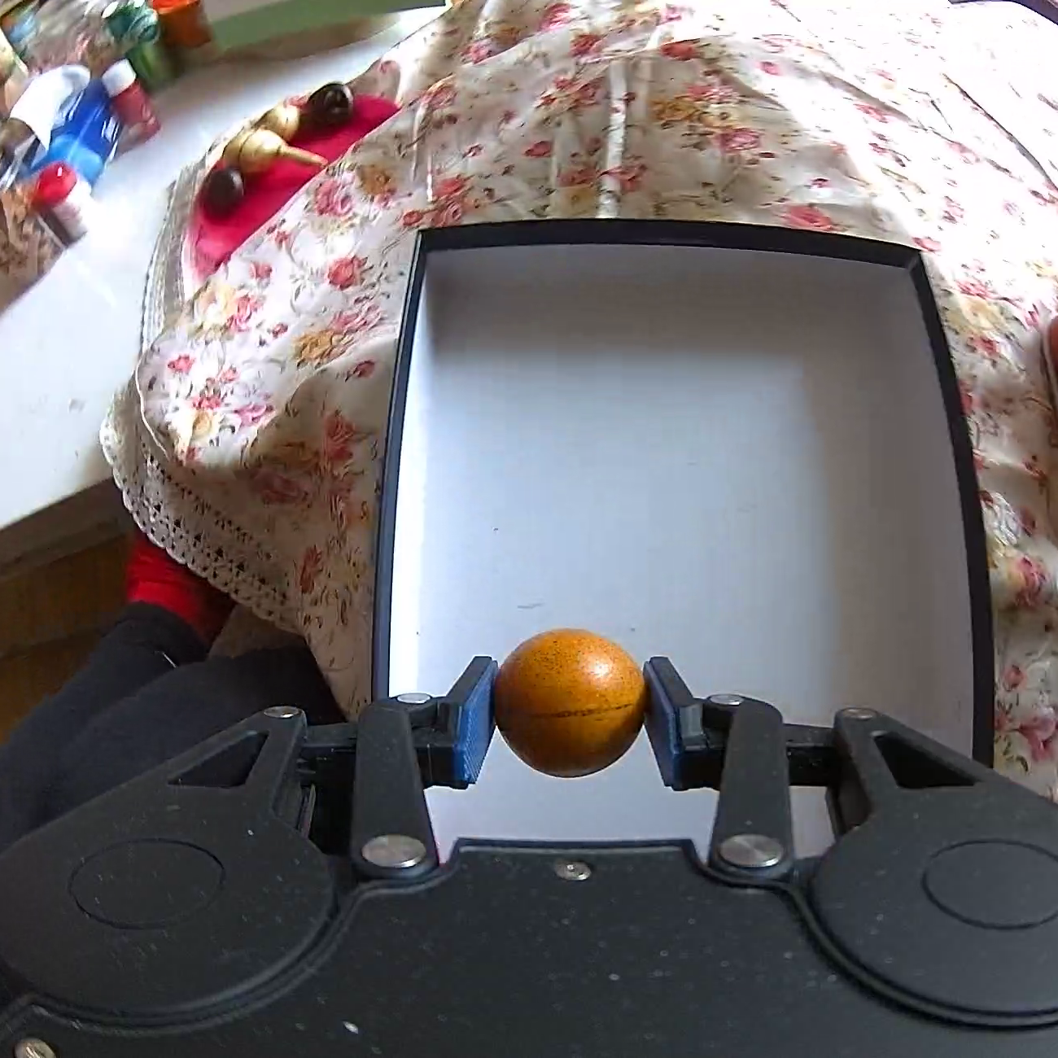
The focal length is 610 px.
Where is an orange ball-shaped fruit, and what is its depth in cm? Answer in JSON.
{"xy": [570, 713], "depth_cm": 11.7}
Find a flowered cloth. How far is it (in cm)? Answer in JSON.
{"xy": [651, 122], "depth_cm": 29.4}
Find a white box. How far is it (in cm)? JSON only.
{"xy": [675, 455], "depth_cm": 23.4}
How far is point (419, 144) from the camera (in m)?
0.325
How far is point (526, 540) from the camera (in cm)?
22.8
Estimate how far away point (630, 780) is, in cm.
20.8
